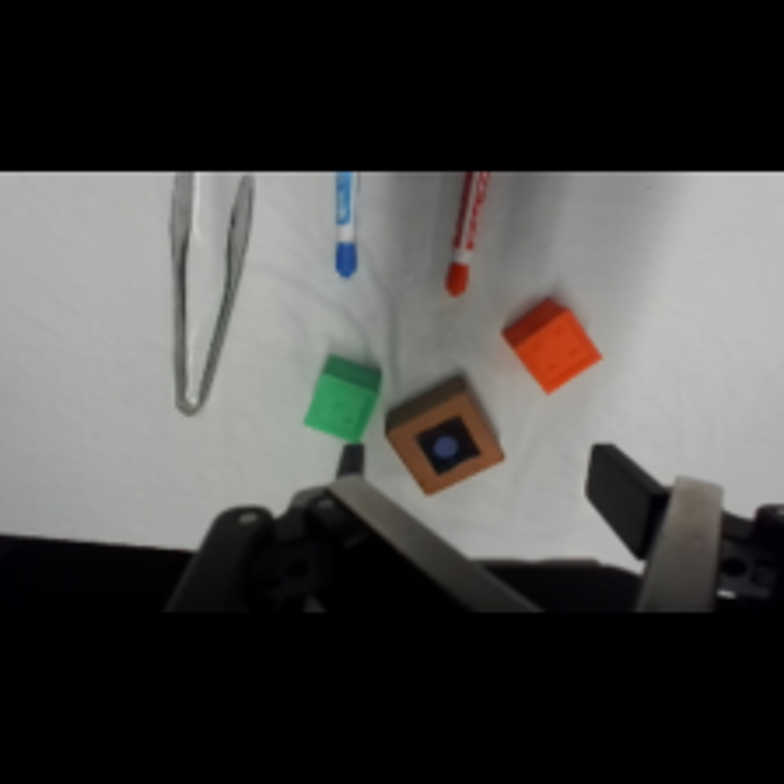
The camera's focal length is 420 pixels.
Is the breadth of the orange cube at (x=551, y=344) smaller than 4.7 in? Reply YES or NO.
YES
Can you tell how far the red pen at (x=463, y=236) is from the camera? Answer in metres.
0.364
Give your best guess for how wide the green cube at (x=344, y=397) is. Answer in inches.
2.2
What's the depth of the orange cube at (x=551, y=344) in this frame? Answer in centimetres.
37.0
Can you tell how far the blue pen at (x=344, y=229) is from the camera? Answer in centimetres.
36.8
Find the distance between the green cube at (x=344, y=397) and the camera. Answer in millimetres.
405
